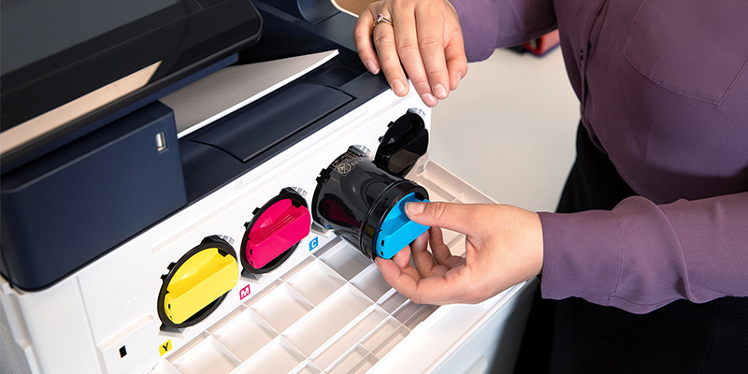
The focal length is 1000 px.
Question: how wide the shirt cuff at <581, 255> is? Roughly is fine. Say it as you would aloud.
Answer: Eighty-six millimetres

Question: Sanity check: how long is the blue cartridge handle really? Roughly is fine. Say it as you would aloud.
Answer: Seventy-two millimetres

Question: Now find how far the shirt cuff at <581, 255> is from the blue cartridge handle at <398, 229>. Roughly is fine. Say it as you would aloud.
Answer: One hundred eighty-five millimetres

